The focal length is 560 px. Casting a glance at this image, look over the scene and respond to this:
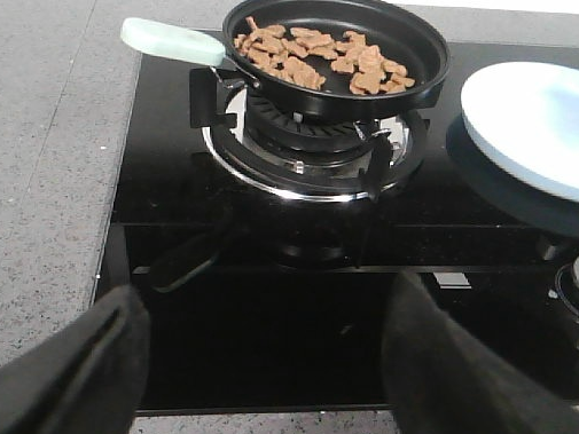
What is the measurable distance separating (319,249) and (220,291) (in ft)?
0.239

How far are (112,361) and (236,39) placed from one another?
343 millimetres

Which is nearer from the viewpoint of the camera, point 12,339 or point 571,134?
point 12,339

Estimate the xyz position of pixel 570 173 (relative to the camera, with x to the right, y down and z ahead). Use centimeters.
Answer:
(21.8, -3.4, 44.3)

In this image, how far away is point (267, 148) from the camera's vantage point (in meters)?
0.421

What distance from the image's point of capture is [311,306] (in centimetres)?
33.7

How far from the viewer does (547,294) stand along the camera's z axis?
363 millimetres

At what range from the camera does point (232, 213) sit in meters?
0.386

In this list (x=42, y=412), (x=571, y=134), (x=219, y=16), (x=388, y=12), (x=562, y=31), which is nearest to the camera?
(x=42, y=412)

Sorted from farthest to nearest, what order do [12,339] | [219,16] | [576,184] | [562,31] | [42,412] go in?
1. [562,31]
2. [219,16]
3. [576,184]
4. [12,339]
5. [42,412]

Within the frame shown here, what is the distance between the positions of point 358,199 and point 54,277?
0.209 m

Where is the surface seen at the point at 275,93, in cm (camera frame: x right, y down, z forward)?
(-0.9, -7.9, 35.6)

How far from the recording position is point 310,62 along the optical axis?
16.46 inches

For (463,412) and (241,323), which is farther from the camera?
(241,323)

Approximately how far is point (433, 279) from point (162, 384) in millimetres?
178

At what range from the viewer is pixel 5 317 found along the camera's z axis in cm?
31.5

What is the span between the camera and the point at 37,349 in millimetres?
85

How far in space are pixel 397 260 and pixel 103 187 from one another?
21.0cm

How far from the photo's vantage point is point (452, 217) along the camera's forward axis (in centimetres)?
40.6

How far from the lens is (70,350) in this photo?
8.6cm

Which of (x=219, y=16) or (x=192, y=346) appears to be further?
(x=219, y=16)

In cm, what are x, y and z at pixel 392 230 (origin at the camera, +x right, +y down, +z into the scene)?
(7.1, 0.9, 39.0)

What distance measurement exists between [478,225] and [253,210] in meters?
0.160
